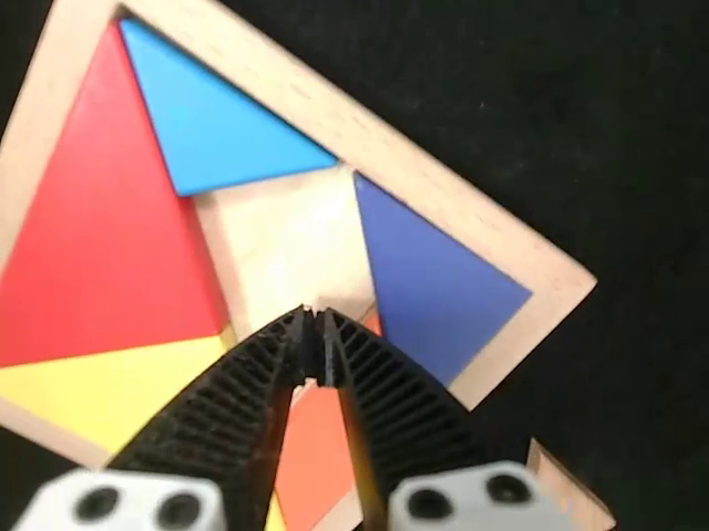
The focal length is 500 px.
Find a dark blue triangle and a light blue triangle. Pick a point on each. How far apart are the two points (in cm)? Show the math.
Dark blue triangle: at (432, 276), depth: about 11.1 cm
Light blue triangle: at (212, 127), depth: about 9.8 cm
Gap in the image plane: about 5.4 cm
Depth gap = 11.1 - 9.8 = 1.3 cm
Straight-line distance = sqrt(gap in the image plane^2 + depth gap^2) = sqrt(5.4^2 + 1.3^2) = 5.6 cm
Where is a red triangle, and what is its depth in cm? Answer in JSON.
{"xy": [101, 233], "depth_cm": 10.5}
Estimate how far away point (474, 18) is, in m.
0.095
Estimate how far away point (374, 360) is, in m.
0.108
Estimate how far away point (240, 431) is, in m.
0.089
